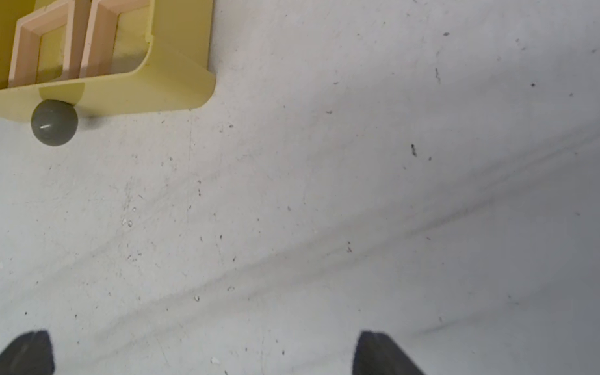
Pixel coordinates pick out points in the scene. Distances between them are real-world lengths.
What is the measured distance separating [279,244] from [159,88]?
9.5 centimetres

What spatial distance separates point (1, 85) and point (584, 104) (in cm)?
35.4

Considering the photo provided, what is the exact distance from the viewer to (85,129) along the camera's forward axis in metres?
0.281

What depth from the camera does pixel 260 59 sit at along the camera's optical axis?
236mm

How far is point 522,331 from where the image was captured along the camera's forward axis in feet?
0.590

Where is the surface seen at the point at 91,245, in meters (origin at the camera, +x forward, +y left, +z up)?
(0.261, 0.130, -0.035)

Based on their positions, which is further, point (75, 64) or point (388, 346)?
point (75, 64)

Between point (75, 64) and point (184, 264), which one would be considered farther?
point (75, 64)

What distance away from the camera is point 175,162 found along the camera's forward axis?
247 millimetres

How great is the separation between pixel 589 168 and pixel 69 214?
26.9 centimetres

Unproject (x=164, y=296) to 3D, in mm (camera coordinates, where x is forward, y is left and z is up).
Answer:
(236, 74, -54)

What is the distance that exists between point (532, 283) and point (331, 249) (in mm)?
71

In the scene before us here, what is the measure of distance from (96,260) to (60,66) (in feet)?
0.472

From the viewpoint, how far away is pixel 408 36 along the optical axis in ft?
0.682

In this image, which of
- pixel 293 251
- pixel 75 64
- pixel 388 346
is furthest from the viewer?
pixel 75 64

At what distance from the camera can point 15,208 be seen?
0.970ft

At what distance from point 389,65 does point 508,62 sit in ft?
0.149

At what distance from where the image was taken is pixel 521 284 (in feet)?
0.596

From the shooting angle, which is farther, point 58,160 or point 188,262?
point 58,160

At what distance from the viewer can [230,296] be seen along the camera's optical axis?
0.221 metres

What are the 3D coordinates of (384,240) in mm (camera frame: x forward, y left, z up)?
(200, -32, -19)

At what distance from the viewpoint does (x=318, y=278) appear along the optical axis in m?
0.208

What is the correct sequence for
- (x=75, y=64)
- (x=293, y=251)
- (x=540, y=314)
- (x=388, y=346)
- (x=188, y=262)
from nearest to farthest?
(x=388, y=346)
(x=540, y=314)
(x=293, y=251)
(x=188, y=262)
(x=75, y=64)
